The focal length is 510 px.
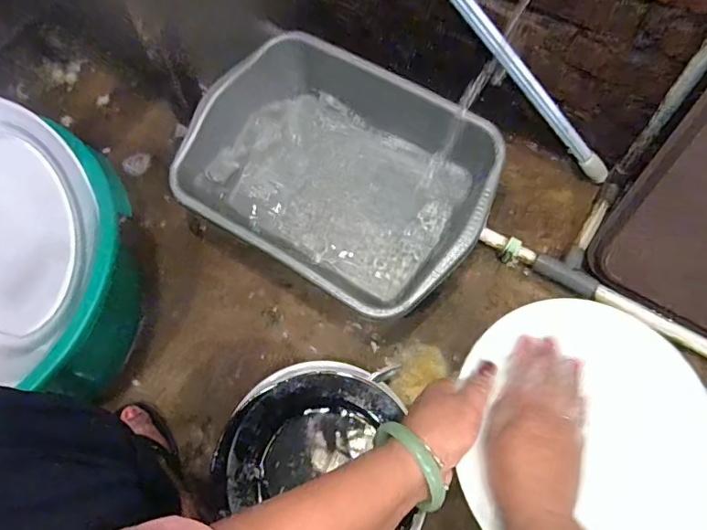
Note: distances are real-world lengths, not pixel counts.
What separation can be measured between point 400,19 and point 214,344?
0.57 m

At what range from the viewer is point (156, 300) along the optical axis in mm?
763

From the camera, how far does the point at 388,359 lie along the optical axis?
0.71 metres

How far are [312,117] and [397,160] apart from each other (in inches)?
6.03

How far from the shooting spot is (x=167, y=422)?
0.69 metres

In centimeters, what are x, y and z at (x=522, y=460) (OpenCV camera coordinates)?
(13.1, 15.2, 40.0)

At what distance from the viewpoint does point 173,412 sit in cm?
69.4

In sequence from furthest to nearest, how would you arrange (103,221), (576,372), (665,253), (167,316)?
1. (167,316)
2. (665,253)
3. (103,221)
4. (576,372)

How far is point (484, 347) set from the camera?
452mm

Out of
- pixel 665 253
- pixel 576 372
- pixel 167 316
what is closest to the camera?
pixel 576 372

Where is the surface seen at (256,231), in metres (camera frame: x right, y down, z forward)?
(-0.136, -0.047, 0.723)

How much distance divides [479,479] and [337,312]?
0.37 meters

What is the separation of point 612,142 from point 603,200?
88mm

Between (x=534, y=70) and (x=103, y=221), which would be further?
(x=534, y=70)

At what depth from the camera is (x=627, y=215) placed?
0.67 meters

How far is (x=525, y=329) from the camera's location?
0.47 metres

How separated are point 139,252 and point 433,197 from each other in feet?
1.50

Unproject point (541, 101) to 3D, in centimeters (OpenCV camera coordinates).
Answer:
(27.2, -23.6, 74.3)

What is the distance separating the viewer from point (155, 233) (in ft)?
2.66

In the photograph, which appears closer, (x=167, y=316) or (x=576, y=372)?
(x=576, y=372)

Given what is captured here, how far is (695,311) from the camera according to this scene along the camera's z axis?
0.69 m

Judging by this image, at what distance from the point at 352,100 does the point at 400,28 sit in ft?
0.45
